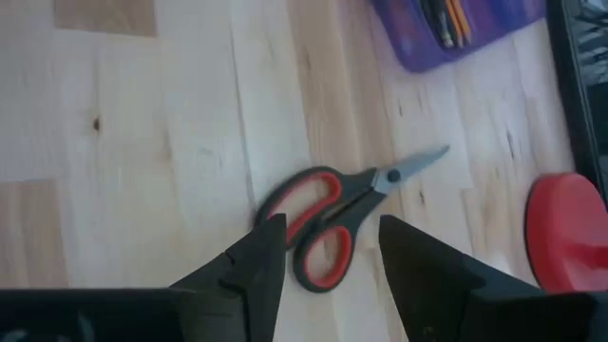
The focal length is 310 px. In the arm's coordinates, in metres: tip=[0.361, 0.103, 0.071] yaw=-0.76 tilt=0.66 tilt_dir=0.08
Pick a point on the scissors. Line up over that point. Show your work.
Scissors: pixel (332, 214)
Where the gripper would land: (254, 217)
Error right in the picture ≈ 0.052 m
Error up in the picture ≈ 0.001 m
Picture right, in the arm's axes = (cos(yaw), sin(yaw)) = (cos(-0.76), sin(-0.76)) = (0.725, -0.689)
Picture up, in the arm's axes = (-sin(yaw), cos(yaw)) = (0.689, 0.725)
Move = error right · picture right + error up · picture up = 0.052 · (0.725, -0.689) + 0.001 · (0.689, 0.725) = (0.038, -0.035) m
Target = tip + move = (0.361, 0.103) + (0.038, -0.035) = (0.399, 0.068) m
Distance to move = √(0.038² + (-0.035)²) = 0.052 m
Already lined up (within 0.02 m)? 0.052 ≥ 0.02, so no
